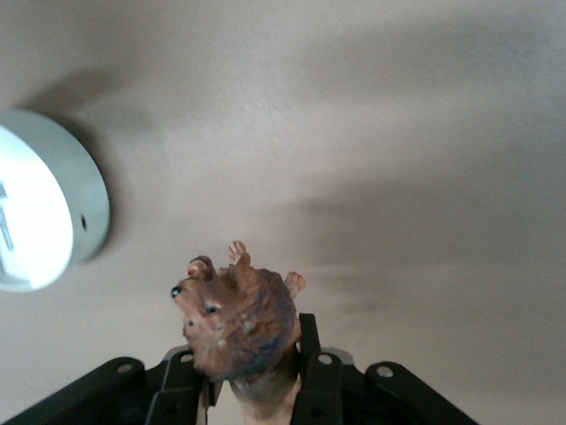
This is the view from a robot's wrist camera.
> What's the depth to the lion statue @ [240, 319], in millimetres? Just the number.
97
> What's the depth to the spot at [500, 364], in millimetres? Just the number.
233
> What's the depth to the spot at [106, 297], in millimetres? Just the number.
268
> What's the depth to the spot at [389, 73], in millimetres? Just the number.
184
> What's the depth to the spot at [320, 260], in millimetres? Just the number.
227
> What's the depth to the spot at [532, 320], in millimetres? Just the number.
218
